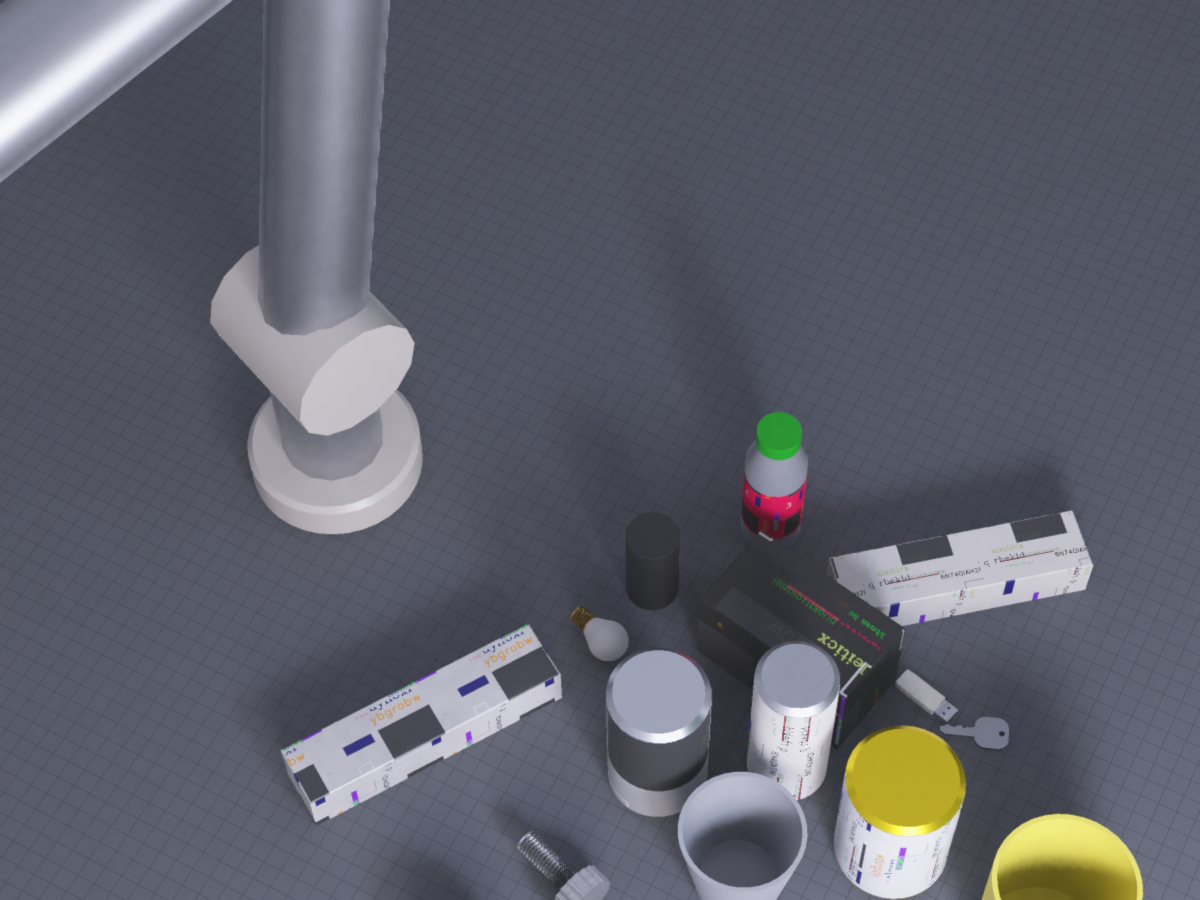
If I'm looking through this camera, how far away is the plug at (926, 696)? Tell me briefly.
It's 1.62 meters away.
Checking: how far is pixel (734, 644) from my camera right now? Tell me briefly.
1.60 meters, roughly.
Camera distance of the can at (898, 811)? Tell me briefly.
1.46 meters, roughly.
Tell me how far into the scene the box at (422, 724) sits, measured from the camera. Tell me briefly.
The camera is 1.58 meters from the box at (422, 724).
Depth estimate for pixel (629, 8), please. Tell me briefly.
Around 1.96 meters.
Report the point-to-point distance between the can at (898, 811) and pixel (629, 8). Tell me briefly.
They're about 0.78 meters apart.
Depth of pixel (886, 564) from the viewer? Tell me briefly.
The depth is 1.64 meters.
